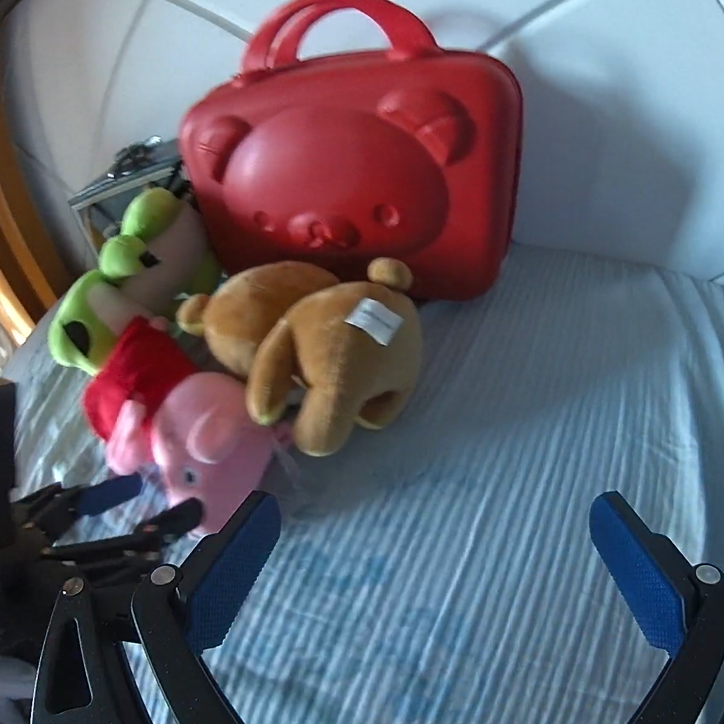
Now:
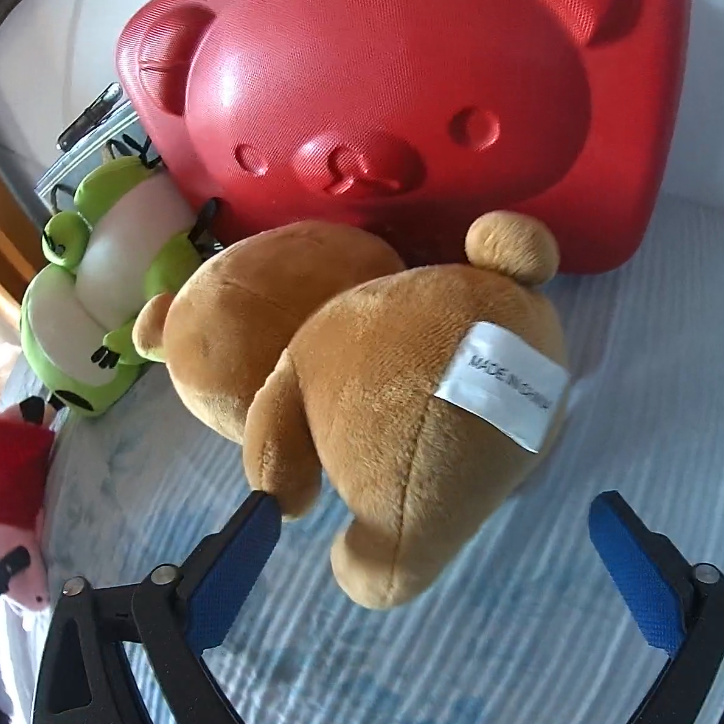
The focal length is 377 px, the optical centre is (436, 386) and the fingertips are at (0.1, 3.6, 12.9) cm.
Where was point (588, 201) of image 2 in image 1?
[451, 253]
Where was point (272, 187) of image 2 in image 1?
[274, 238]
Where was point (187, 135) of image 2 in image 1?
[223, 198]
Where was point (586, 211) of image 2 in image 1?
[450, 258]
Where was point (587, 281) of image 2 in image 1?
[466, 306]
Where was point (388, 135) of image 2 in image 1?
[340, 217]
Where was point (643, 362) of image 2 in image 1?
[499, 356]
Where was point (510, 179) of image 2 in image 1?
[404, 242]
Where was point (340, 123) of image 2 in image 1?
[315, 207]
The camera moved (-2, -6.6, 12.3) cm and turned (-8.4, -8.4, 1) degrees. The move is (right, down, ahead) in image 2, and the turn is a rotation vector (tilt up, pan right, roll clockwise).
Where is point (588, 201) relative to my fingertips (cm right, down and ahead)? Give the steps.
Match in image 1: (451, 253)
Lens distortion: too large to triangulate
Depth by eye ≈ 14.2 cm
Right of the camera ≈ 6.7 cm
Down from the camera ≈ -8.1 cm
From the fingertips = (right, down, depth) - fingertips = (6.7, -8.1, 14.2) - (0.1, 3.6, 12.9) = (6.6, -11.7, 1.3) cm
If I closed now, would that point be between the fingertips? no
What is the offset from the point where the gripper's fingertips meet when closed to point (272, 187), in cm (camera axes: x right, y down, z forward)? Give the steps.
Match in image 1: (274, 238)
Lens distortion: too large to triangulate
Depth by eye ≈ 17.4 cm
Right of the camera ≈ -9.1 cm
Down from the camera ≈ -11.1 cm
From the fingertips = (right, down, depth) - fingertips = (-9.1, -11.1, 17.4) - (0.1, 3.6, 12.9) = (-9.2, -14.7, 4.5) cm
If I closed now, would that point be between the fingertips? no
